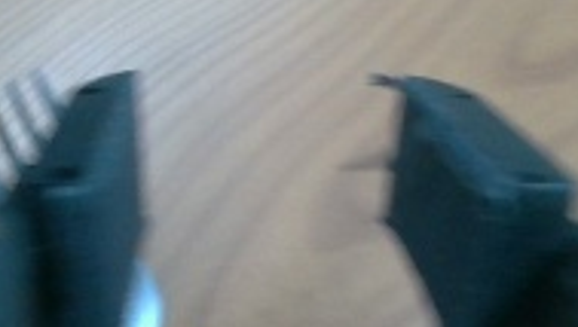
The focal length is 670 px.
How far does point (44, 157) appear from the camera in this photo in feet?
0.278

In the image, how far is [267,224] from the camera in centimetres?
15.8

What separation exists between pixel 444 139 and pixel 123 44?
92 millimetres

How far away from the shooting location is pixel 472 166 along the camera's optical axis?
86 mm

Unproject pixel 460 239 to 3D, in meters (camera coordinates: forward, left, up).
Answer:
(0.089, -0.022, -0.010)

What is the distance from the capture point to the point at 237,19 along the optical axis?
17.0 cm

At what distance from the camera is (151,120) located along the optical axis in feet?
0.510

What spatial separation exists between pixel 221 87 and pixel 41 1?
1.85 inches

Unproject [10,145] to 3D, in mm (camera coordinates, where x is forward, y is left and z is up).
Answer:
(137, 59, 4)

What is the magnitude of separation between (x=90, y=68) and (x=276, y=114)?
47mm

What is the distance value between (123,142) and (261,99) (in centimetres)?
7.3

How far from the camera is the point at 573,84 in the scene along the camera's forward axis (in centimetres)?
20.5

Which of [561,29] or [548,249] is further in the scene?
[561,29]

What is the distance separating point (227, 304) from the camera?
0.149m

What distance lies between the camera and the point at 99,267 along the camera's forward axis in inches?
3.25

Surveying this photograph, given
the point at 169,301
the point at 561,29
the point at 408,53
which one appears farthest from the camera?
the point at 561,29

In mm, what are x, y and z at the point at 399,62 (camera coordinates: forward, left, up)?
(184, -29, 27)

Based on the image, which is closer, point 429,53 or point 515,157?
point 515,157

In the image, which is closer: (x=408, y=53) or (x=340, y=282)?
(x=340, y=282)

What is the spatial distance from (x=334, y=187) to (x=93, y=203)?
94 millimetres

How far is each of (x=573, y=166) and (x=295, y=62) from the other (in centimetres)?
8.6

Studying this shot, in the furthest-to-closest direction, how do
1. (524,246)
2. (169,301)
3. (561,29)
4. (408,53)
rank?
1. (561,29)
2. (408,53)
3. (169,301)
4. (524,246)

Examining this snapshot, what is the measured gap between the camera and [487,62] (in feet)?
0.640
